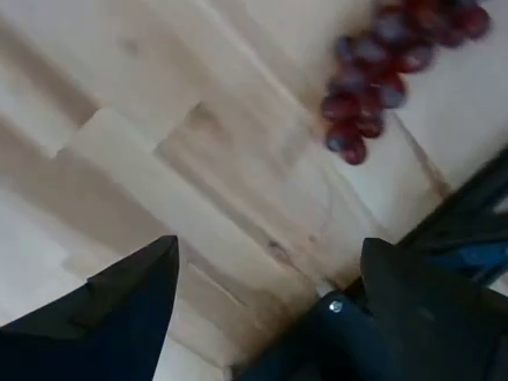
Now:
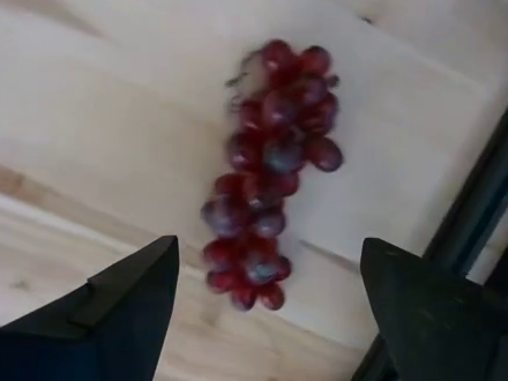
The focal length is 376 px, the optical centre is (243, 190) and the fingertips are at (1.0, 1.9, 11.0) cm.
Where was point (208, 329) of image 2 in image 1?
[284, 168]
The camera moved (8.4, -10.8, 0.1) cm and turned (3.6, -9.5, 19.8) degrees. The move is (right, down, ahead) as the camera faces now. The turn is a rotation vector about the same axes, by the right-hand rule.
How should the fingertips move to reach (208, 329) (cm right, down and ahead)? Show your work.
In image 1: (284, 168)
Lens distortion: small
Without the rotation = (284, 168) rotated by (-3.6, 9.5, -19.8) degrees = (341, 167)
Disparity in y = 167 - 329 = -162 px
Pixels from centre = 167 - 190 = -23 px
Depth = (focal length * move down - pixels from centre * move ahead) / disparity = (376 * (-10.8) - (-23) * 0.1) / (-162) = (-4060.8 - (-2.3)) / (-162) = -4058.5 / (-162) = 25.1 cm
Right of the camera = (x - centre x) * depth / focal length = (208 - 243) * 25.1 / 376 = -2.3 cm
Down from the camera = (y - centre y) * depth / focal length = (329 - 190) * 25.1 / 376 = 9.3 cm
From the fingertips = (right, down, depth) - fingertips = (-2.3, 9.3, 25.1) - (1.0, 1.9, 11.0) = (-3.3, 7.4, 14.1) cm
Between the fingers? no
